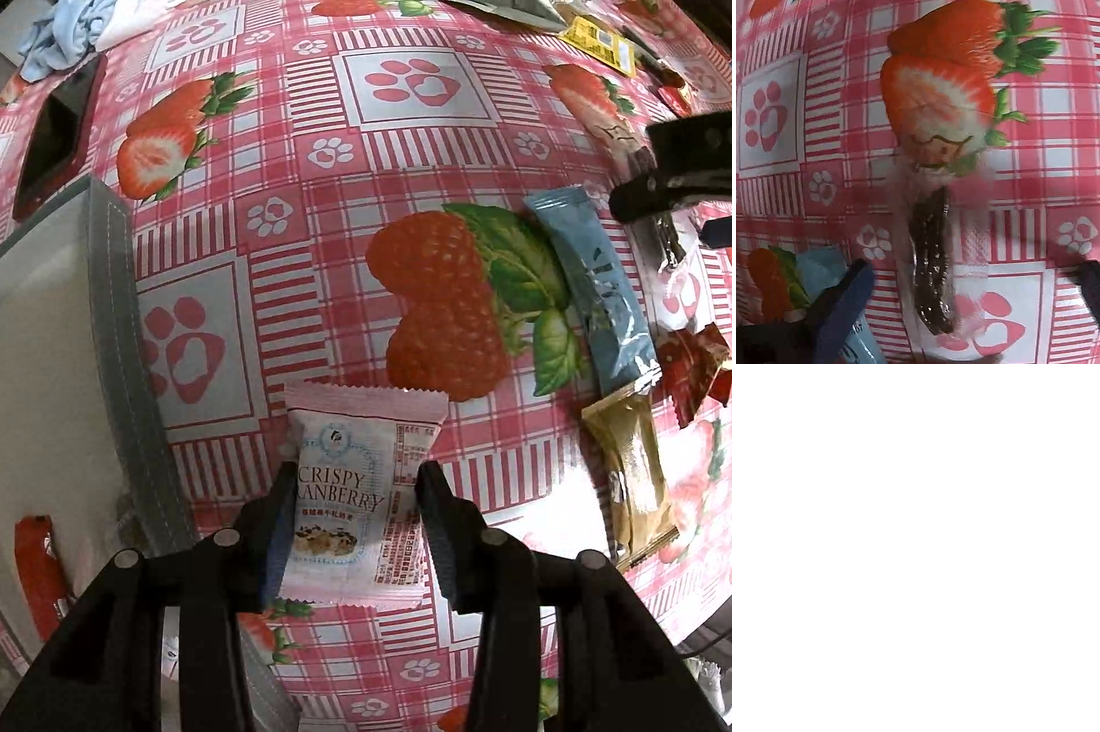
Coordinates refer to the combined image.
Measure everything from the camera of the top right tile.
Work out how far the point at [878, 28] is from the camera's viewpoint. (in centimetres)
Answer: about 11.6 cm
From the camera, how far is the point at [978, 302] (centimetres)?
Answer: about 11.4 cm
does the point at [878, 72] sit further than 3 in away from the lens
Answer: yes
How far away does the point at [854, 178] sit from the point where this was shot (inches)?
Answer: about 5.0 in
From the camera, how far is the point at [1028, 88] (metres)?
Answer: about 0.099 m
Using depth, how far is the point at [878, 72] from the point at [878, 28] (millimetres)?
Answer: about 26 mm
